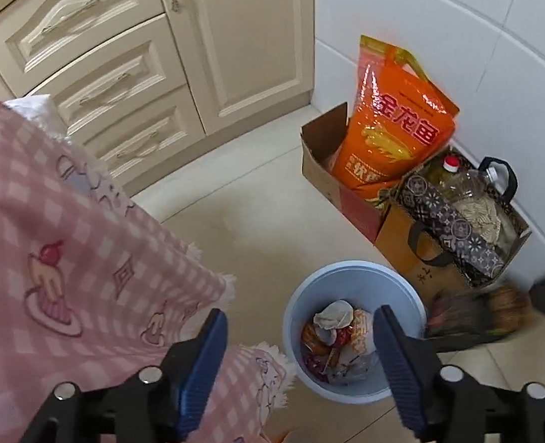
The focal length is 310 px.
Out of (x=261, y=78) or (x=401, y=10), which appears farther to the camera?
(x=261, y=78)

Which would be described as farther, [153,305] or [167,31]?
[167,31]

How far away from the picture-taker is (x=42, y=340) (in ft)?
0.29

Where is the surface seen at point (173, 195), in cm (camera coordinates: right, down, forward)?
(-32.0, -8.4, 96.4)

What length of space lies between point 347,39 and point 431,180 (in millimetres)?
449

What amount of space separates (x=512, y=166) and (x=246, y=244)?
69.4 cm

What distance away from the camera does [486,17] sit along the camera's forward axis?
0.35m

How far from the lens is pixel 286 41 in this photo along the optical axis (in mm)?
817

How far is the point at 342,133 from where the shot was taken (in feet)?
2.90

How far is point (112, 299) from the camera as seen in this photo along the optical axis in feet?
0.64

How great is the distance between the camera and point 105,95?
64.9cm

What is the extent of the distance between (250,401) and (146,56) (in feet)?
2.46

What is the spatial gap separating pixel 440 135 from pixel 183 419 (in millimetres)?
700

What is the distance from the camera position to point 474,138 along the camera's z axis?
21.14 inches

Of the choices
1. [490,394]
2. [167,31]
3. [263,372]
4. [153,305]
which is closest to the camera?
[490,394]

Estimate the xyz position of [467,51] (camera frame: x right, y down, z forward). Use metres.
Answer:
(0.358, -0.330, 0.432)

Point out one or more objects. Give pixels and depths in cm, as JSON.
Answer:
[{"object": "blue bin", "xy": [401, 289], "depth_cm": 50.5}]

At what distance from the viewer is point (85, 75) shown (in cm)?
57.5
